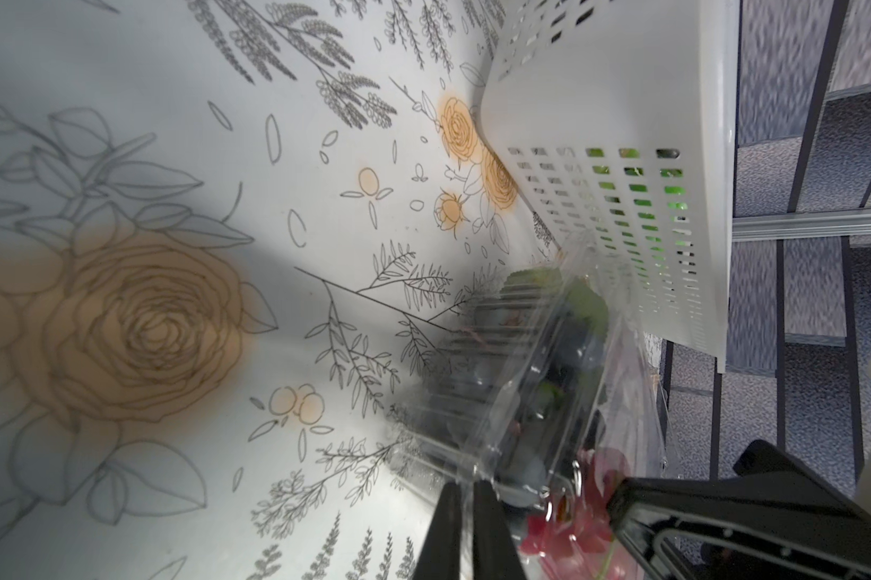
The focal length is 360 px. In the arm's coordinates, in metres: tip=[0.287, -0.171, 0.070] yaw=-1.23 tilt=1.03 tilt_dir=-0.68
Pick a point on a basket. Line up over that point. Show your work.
Basket: at (610, 98)
Going straight down, the gripper lands at: (337, 446)
Offset right in the image ≈ 0.054 m
Offset up in the image ≈ 0.113 m
Image right, in the arm's axes = (cos(yaw), sin(yaw)) = (cos(-1.23), sin(-1.23)) = (0.334, -0.942)
Image up, in the arm's axes = (-sin(yaw), cos(yaw)) = (0.942, 0.334)
Move = offset right * image right + offset up * image up = 0.054 * (0.334, -0.942) + 0.113 * (0.942, 0.334) = (0.124, -0.013) m
Target = tip + move = (0.287, -0.171) + (0.124, -0.013) = (0.411, -0.184) m
Length of the move = sqrt(0.124^2 + (-0.013)^2) = 0.125 m
Lined up already (within 0.02 m)? 0.125 >= 0.02, so no
